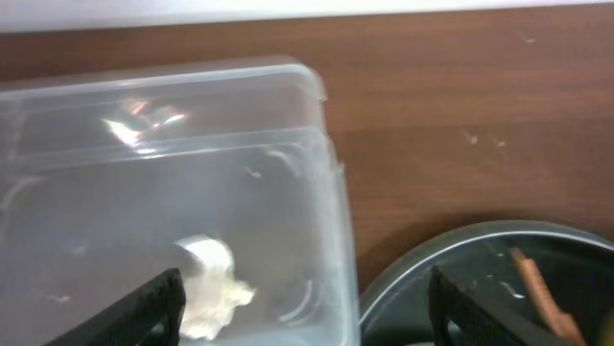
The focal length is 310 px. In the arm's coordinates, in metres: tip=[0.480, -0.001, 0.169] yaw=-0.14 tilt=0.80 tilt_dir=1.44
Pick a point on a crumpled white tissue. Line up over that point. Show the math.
Crumpled white tissue: at (216, 287)
Spot straight below the gripper: (307, 284)
Offset right in the picture ~ -0.070 m
Offset up in the picture ~ -0.004 m
Picture right, in the arm's axes = (cos(yaw), sin(yaw)) = (cos(-0.14), sin(-0.14)) = (0.990, -0.140)
Picture up, in the arm's axes = (-sin(yaw), cos(yaw)) = (0.140, 0.990)
Move = offset right * picture right + offset up * picture up = -0.070 * (0.990, -0.140) + (-0.004) * (0.140, 0.990) = (-0.070, 0.006) m
New position = tip + move = (0.480, -0.001) + (-0.070, 0.006) = (0.410, 0.005) m
Length of the move = sqrt((-0.070)**2 + 0.006**2) = 0.070 m
Lined up before moving (within 0.02 m)? 0.070 >= 0.02, so no
